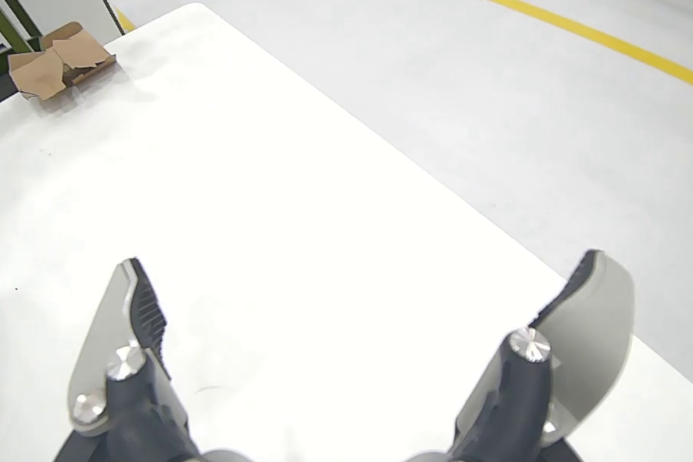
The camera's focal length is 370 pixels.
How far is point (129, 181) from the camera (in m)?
0.446
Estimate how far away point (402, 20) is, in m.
1.588
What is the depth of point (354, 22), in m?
1.589
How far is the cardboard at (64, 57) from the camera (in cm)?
56.7
